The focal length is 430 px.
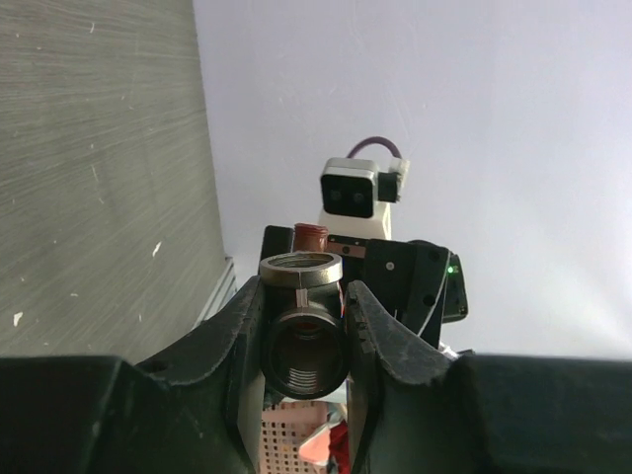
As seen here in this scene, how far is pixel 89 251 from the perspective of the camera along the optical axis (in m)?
0.379

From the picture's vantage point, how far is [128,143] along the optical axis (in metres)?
0.459

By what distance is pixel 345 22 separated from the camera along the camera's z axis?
0.696 m

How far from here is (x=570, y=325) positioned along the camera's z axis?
0.892m

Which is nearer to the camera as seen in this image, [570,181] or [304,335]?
[304,335]

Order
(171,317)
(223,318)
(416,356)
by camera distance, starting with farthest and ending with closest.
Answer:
(171,317) > (223,318) > (416,356)

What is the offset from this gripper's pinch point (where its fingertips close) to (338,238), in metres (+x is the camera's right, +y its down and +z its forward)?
(0.022, -0.018, 0.187)

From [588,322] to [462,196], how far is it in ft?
1.307

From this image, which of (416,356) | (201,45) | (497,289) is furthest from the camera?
(497,289)

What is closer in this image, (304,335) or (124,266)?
(304,335)

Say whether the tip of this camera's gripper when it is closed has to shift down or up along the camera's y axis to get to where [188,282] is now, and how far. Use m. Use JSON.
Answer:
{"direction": "down", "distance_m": 0.049}

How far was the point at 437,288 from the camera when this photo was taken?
0.287m

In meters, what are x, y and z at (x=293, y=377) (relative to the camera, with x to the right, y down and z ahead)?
(-0.006, 0.040, 0.120)

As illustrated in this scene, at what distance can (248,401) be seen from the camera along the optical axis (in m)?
0.091

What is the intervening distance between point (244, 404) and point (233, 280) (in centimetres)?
81.0

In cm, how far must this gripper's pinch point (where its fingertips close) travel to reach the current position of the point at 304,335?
3.1

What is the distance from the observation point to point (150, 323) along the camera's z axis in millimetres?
496

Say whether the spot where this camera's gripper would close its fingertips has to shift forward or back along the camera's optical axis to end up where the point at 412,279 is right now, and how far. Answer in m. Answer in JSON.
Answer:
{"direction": "forward", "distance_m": 0.145}

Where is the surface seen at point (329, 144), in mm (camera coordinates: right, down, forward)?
(24, -166, 768)

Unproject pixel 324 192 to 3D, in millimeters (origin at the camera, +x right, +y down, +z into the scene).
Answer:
(6, -34, 325)

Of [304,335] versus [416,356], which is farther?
[304,335]

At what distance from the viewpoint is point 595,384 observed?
0.111ft

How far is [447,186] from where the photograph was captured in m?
0.791

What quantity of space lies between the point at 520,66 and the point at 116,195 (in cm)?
66.1

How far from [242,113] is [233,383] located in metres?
0.724

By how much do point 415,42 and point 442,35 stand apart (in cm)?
4.6

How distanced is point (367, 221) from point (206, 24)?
0.547m
